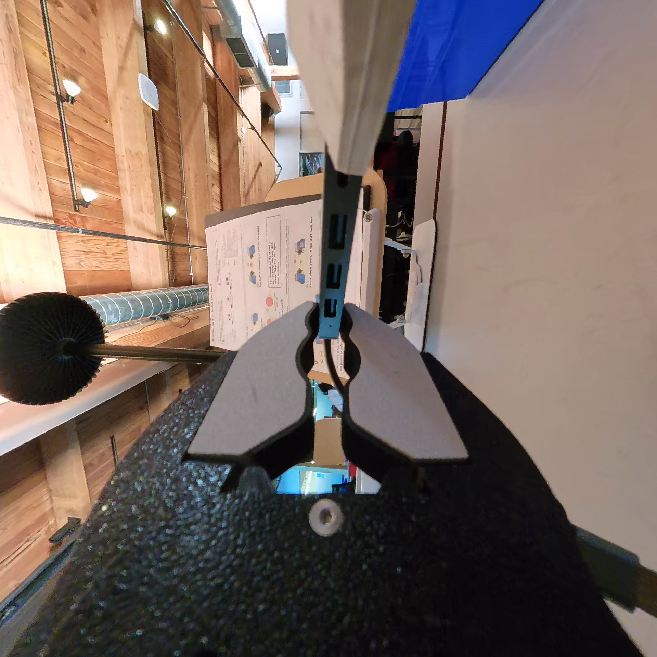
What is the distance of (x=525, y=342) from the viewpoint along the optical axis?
0.625 ft

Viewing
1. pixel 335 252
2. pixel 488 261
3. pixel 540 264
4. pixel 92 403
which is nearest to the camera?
pixel 335 252

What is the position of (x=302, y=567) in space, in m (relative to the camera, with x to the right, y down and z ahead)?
(-0.004, 0.037, 0.043)

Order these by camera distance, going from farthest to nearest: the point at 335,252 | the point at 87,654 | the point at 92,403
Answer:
the point at 92,403
the point at 335,252
the point at 87,654

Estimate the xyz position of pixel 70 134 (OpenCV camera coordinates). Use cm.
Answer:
(-237.2, -178.3, 253.6)

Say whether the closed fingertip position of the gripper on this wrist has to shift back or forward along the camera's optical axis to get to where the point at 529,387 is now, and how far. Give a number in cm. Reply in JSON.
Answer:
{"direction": "forward", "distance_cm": 4.0}

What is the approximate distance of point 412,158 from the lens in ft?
6.38

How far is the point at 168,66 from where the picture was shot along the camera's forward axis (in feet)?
12.29

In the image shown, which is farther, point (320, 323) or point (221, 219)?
point (221, 219)

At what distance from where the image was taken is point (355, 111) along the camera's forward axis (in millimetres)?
43

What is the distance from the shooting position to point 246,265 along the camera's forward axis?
0.56 meters

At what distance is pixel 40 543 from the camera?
241.5cm

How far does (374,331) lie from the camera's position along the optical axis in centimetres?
10.4

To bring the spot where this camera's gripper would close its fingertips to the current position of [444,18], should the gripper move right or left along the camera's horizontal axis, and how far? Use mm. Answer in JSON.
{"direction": "right", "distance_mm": 80}

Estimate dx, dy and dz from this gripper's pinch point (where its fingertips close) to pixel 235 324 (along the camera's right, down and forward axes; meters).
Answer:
(-0.205, 0.002, 0.468)

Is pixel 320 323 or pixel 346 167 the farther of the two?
pixel 320 323

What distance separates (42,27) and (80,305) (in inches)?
118.59

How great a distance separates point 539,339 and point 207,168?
504.2 cm

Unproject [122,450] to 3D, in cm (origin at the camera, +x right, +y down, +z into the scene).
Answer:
(-245.0, 145.4, 327.6)

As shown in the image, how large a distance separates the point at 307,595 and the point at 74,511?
3.77m

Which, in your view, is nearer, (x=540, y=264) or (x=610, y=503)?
(x=610, y=503)

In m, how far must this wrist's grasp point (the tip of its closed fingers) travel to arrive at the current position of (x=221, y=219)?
0.56

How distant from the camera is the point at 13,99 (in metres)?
1.80

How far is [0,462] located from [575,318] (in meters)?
3.43

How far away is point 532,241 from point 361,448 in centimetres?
19.7

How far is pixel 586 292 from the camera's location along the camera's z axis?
14.1 centimetres

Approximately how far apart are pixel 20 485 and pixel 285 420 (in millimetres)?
3541
